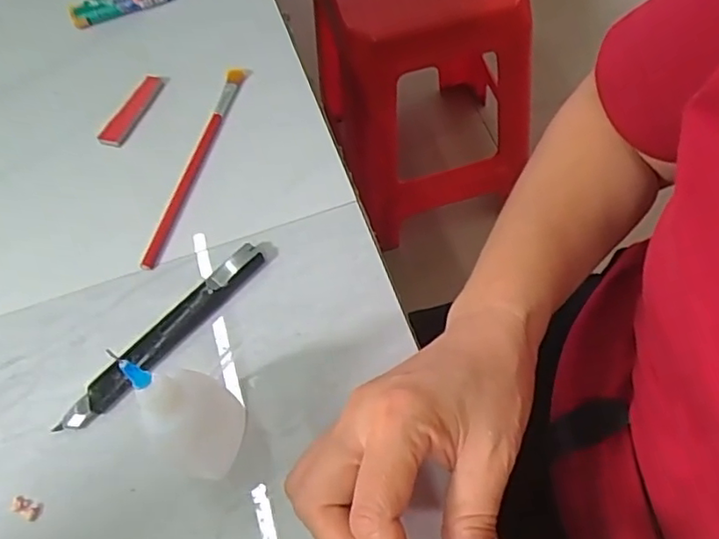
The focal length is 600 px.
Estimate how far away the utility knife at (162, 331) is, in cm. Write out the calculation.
Opposite edges: (59, 431), (262, 245)
Real size across the view ≈ 15.3 cm
Size in the image = √((262 - 59)² + (431 - 245)²) = 275 px
Depth = focal length · real size / size in the image = 600 · 15.3 / 275 = 33.4 cm
